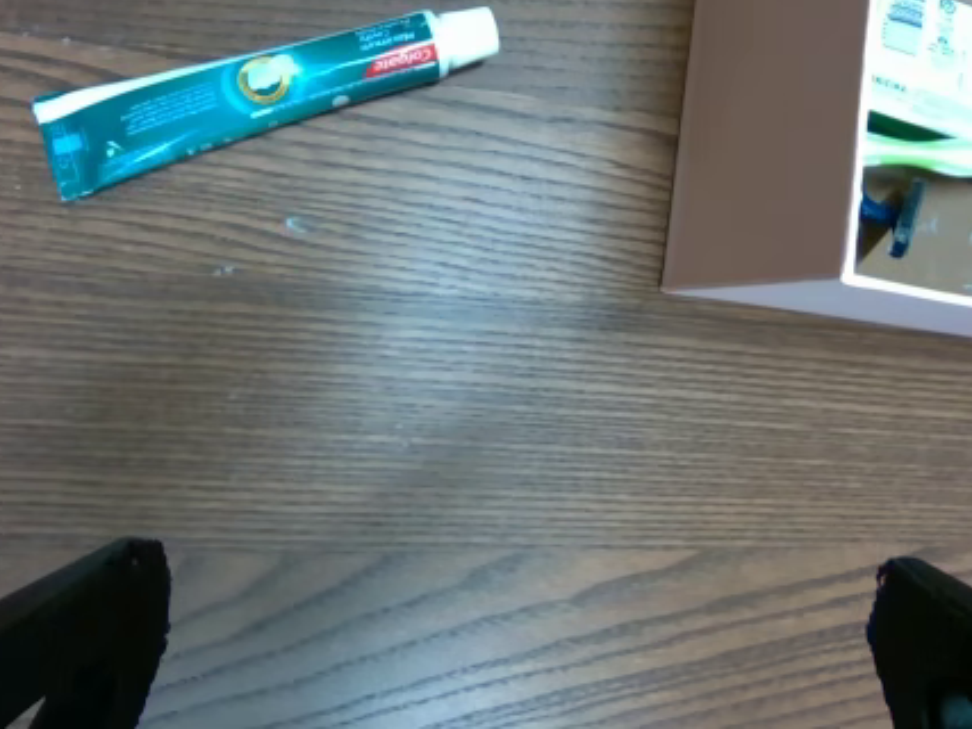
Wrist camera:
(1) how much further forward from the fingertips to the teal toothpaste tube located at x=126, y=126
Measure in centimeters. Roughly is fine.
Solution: 16 cm
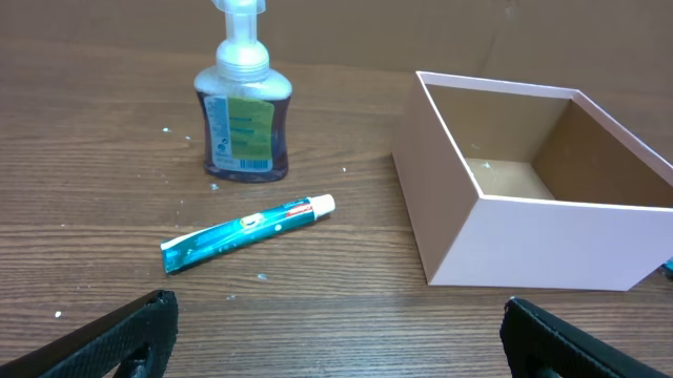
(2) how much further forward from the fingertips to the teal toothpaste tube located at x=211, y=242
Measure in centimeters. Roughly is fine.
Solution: 15 cm
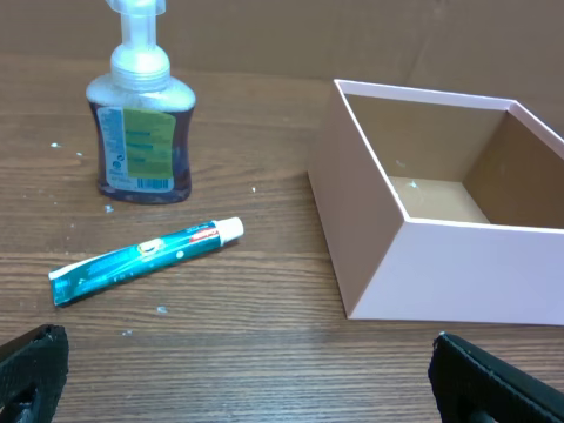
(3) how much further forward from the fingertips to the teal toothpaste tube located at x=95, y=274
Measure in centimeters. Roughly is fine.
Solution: 15 cm
